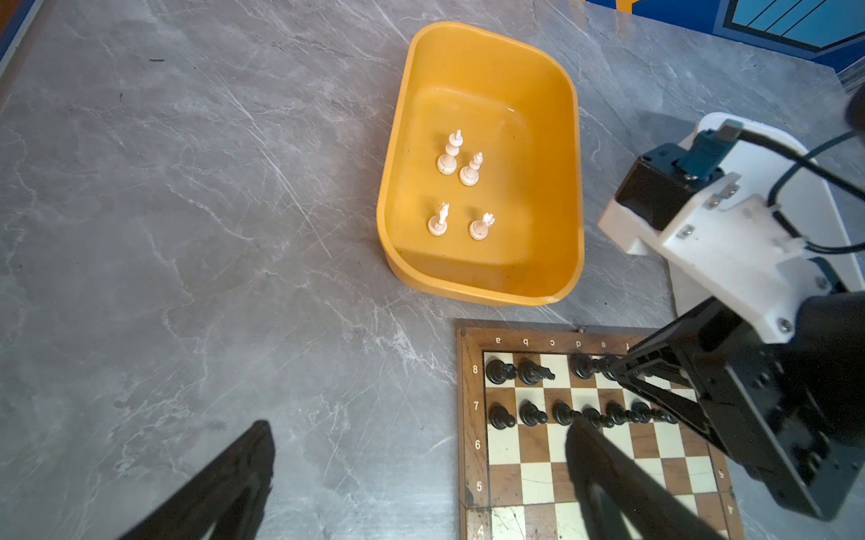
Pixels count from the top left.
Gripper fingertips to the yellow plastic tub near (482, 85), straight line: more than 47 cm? no
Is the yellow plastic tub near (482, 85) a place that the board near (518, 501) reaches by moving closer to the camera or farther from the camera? farther
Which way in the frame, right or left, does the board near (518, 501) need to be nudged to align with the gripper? left
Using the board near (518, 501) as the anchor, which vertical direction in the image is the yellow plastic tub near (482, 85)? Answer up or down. up
